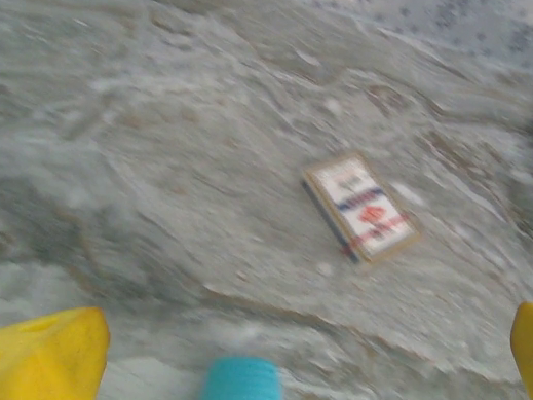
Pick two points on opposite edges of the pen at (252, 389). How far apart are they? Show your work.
Physical size ~ 4.1 cm
Edge pixels: (201, 389), (281, 389)
Apparent size = 281 - 201 = 80 px
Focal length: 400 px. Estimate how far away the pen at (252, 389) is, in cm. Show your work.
Distance = focal length * physical size / apparent size = 400 * 4.1 / 80 = 20.5 cm
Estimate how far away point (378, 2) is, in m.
0.513
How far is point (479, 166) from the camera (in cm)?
41.1
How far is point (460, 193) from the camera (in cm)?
38.0
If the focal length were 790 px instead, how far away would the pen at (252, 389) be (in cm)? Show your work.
Distance = focal length * physical size / apparent size = 790 * 4.1 / 80 = 40.5 cm
